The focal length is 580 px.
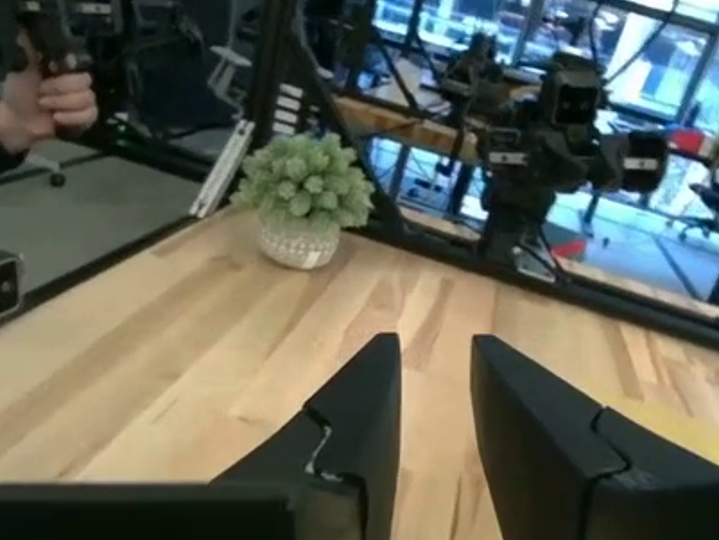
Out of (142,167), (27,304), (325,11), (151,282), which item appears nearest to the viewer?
(27,304)

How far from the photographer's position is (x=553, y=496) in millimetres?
70

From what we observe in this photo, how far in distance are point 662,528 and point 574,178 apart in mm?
579

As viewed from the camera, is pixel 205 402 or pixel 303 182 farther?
pixel 303 182

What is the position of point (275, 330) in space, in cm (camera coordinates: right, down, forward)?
(-7.6, 5.5, 53.8)

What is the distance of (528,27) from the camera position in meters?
4.203

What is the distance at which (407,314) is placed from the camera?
2.060ft

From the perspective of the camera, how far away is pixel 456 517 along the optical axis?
1.256 ft

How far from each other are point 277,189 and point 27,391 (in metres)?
0.302

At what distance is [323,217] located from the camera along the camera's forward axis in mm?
623

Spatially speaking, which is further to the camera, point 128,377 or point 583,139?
point 583,139

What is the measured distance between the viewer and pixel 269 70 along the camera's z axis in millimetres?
758

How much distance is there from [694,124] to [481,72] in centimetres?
338.8

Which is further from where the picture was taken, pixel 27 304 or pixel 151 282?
pixel 151 282

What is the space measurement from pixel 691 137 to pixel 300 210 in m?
3.981

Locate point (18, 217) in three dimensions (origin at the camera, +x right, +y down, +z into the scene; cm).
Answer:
(-133.6, -20.5, 235.8)

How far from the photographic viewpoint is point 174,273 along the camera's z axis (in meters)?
0.592

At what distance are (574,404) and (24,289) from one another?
1.631 ft

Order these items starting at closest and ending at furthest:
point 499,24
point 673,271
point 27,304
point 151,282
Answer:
1. point 27,304
2. point 151,282
3. point 673,271
4. point 499,24

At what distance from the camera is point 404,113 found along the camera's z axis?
1.839 meters

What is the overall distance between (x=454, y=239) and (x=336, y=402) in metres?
0.762

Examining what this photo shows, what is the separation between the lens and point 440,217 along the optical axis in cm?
90.9

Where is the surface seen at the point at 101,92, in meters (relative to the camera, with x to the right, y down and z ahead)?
(-0.368, -0.254, 0.851)
